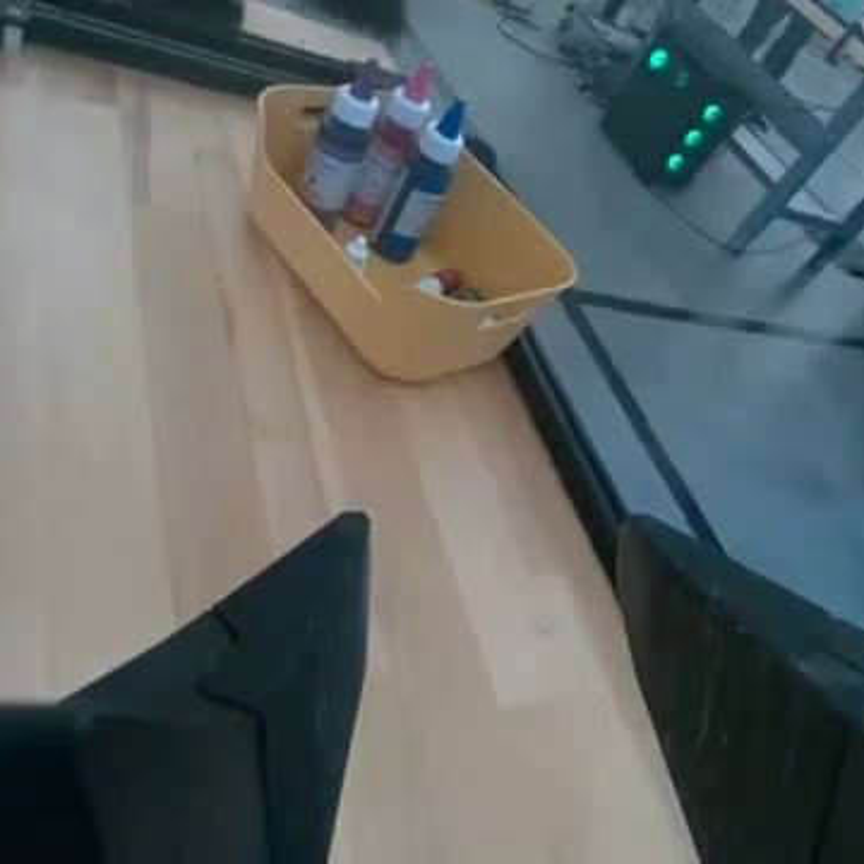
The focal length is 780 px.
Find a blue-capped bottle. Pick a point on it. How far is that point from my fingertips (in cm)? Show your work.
Where the fingertips would meet: at (494, 558), depth ~ 10.9 cm
Blue-capped bottle: at (416, 195), depth ~ 51.3 cm
Ahead = object depth - fingertip depth = 51.3 - 10.9 = 40.4 cm
Right of the fingertips ~ -1.2 cm
Down from the fingertips ~ -17.0 cm
Straight-line distance = sqrt(ahead**2 + right**2 + down**2) = sqrt(40.4**2 + (-1.2)**2 + (-17.0)**2) = 43.8 cm
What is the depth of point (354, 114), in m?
0.480
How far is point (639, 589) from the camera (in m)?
0.096
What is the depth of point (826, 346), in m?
3.068
